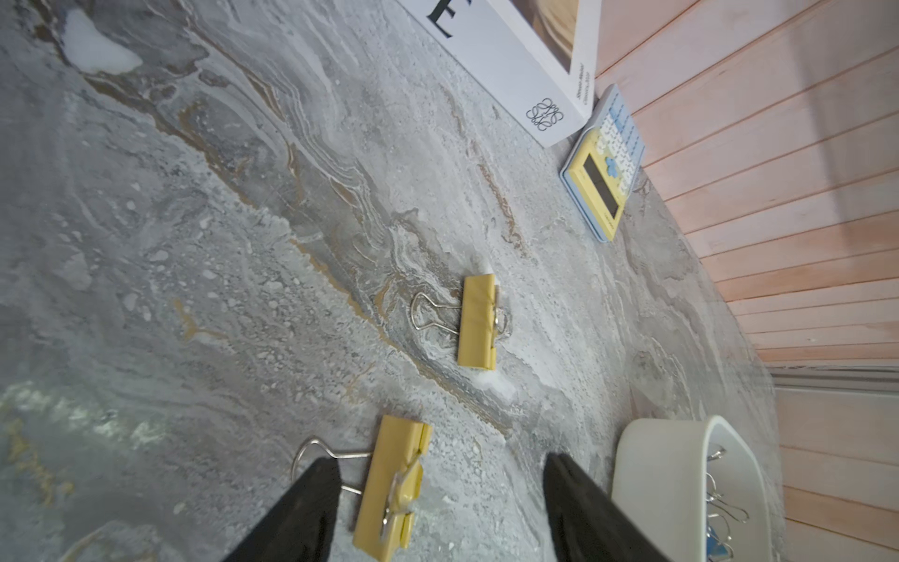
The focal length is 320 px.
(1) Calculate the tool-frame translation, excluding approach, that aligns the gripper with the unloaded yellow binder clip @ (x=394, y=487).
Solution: left 2.0 centimetres, then down 4.1 centimetres
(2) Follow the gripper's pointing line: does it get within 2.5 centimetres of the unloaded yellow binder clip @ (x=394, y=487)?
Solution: no
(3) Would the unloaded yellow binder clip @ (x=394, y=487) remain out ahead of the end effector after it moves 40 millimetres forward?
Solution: no
